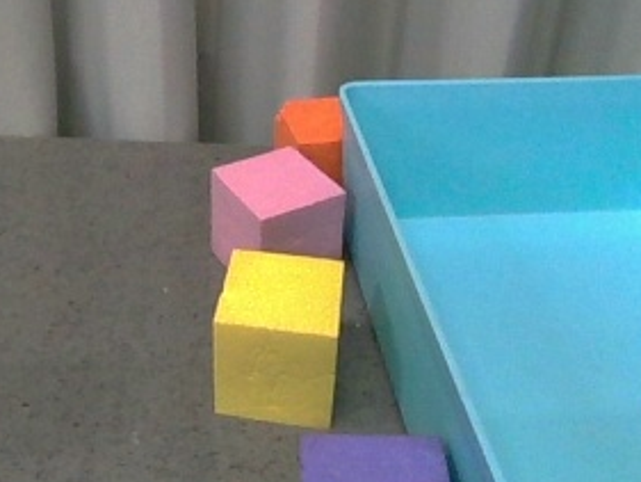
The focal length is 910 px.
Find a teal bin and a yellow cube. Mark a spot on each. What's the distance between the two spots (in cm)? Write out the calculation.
Teal bin: at (546, 227), depth: about 60.6 cm
Yellow cube: at (277, 318), depth: about 43.6 cm
Offset across the image: about 19.8 cm
Depth offset = 60.6 - 43.6 = 17.0 cm
Total distance = sqrt(offset across the image^2 + depth offset^2) = sqrt(19.8^2 + 17.0^2) = 26.1 cm
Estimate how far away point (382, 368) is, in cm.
49.1
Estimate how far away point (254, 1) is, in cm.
69.1
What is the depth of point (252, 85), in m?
0.73
